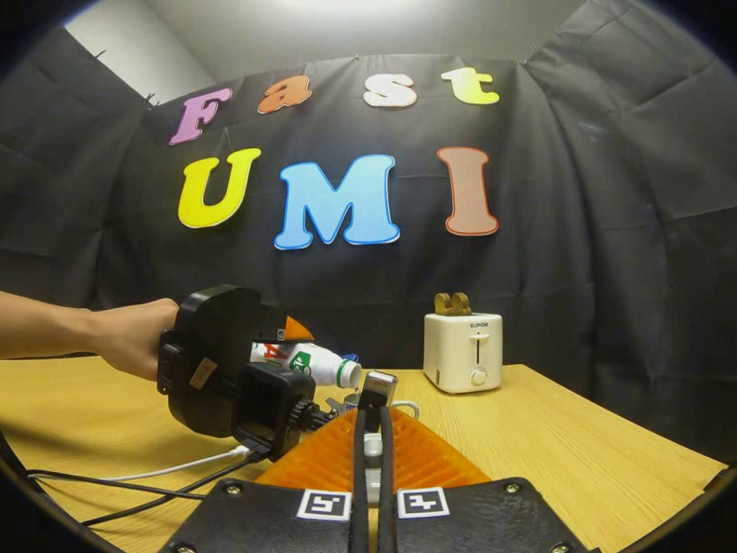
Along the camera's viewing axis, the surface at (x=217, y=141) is 90.6 cm out.
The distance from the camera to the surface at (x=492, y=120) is 80.1 cm.
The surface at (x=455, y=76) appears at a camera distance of 86.9 cm.
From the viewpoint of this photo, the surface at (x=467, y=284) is 76.1 cm away.
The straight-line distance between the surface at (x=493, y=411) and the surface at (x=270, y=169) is 93.8 cm.
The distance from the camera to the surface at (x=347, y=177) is 82.1 cm.
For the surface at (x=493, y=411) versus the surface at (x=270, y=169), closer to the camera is the surface at (x=493, y=411).
